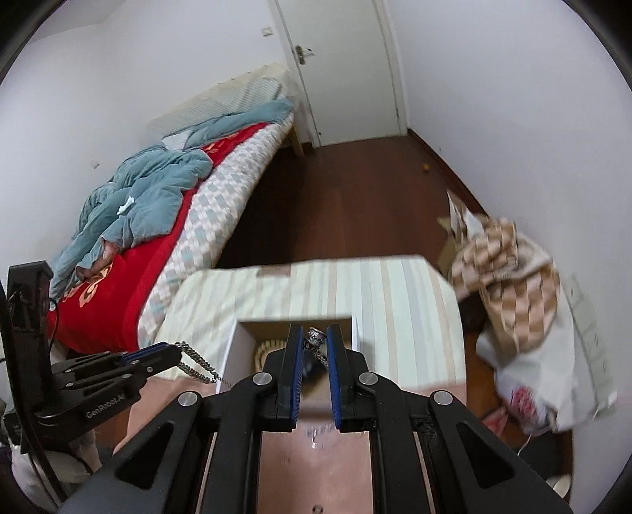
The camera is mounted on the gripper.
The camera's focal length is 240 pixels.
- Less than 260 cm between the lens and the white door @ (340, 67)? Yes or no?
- Yes.
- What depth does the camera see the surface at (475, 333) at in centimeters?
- 69.6 cm.
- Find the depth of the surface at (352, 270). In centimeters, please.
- 45.1 cm.
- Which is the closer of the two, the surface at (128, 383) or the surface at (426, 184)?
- The surface at (128, 383).
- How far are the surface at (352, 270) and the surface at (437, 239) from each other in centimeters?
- 81.3 cm.
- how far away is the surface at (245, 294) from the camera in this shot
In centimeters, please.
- 46.9 cm.
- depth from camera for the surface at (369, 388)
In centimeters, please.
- 7.1 cm.
